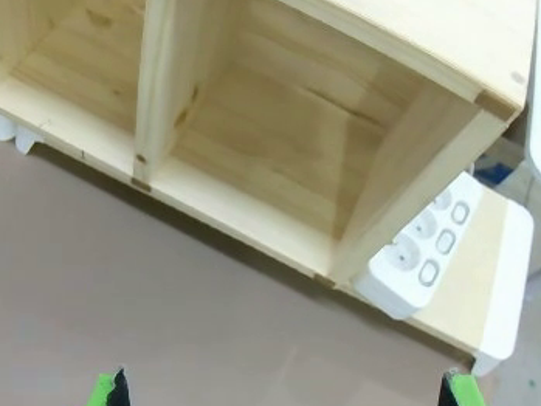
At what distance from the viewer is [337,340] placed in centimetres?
55.0

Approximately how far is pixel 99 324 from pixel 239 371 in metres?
0.138

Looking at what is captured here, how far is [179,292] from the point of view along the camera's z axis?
53.3 cm

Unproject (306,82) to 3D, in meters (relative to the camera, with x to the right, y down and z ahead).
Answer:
(0.037, -0.125, 0.576)

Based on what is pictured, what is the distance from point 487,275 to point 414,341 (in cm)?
10.7

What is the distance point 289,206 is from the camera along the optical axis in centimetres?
52.7

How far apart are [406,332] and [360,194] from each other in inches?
6.14

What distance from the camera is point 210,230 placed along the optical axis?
57.2cm

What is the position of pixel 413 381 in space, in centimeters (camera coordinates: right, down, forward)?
(14.8, 18.3, 54.8)

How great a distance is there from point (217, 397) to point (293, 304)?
122mm

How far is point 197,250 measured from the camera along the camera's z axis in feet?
1.833

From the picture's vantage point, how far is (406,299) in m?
0.487

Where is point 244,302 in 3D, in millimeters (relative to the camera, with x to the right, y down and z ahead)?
(-26, 98, 545)

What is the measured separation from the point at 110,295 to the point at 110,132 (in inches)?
6.06

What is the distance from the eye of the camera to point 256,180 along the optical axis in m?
0.530

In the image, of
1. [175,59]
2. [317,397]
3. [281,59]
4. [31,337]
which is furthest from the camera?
[281,59]

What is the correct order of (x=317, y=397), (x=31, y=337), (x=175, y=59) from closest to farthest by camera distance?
1. (x=175, y=59)
2. (x=31, y=337)
3. (x=317, y=397)

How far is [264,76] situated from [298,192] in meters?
0.139

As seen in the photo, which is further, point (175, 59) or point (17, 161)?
point (17, 161)

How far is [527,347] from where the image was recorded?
1.686 meters

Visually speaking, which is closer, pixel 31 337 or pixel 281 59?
pixel 31 337

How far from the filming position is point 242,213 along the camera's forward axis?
0.512 meters

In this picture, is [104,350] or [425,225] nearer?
[104,350]
